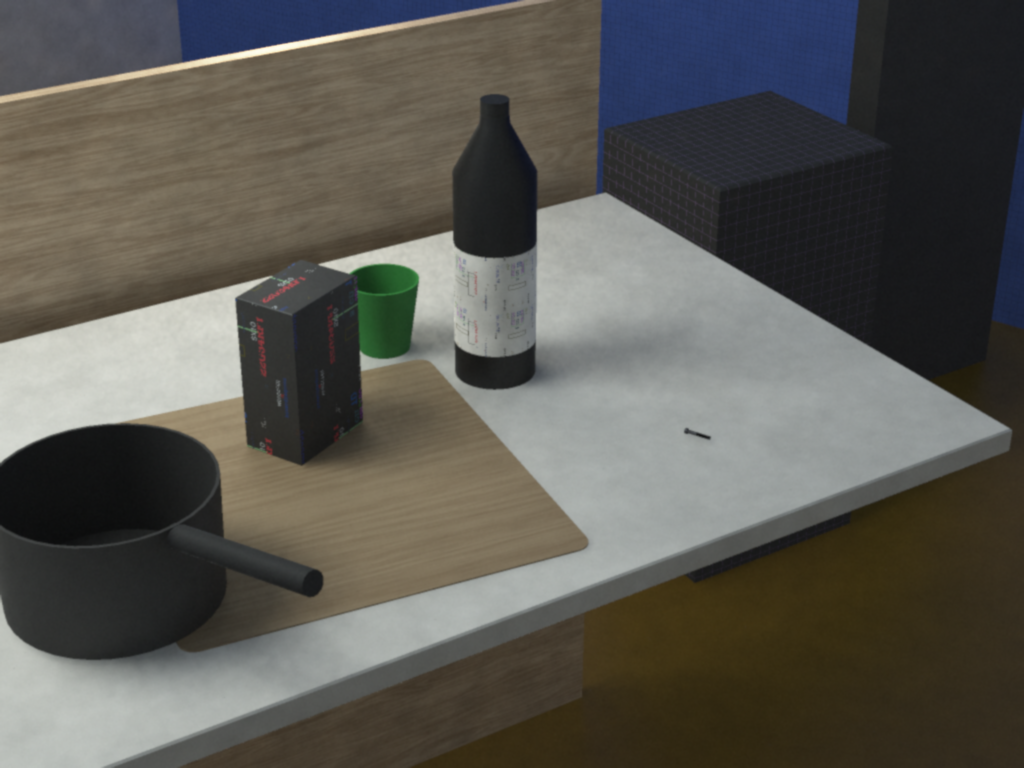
is the camera less than 2 metres away from the spot at pixel [911, 563]
Answer yes or no.
=> No
is the camera less than 0.69 metres away from the pot near [115, 506]
Answer yes or no.
=> No
is the camera less than 0.9 metres away from the cup near [386, 309]
Answer yes or no.
=> No
is the camera less than 3.5 metres away from the box near [300, 361]
Answer yes or no.
=> Yes
is the camera less than 0.8 metres away from the bottle near [495, 253]
Answer yes or no.
=> No
is the camera less than 5 metres away from the spot at pixel [18, 399]
Answer yes or no.
=> Yes
Which is the far one, the spot at pixel [126, 627] or the spot at pixel [270, 258]?
=> The spot at pixel [270, 258]
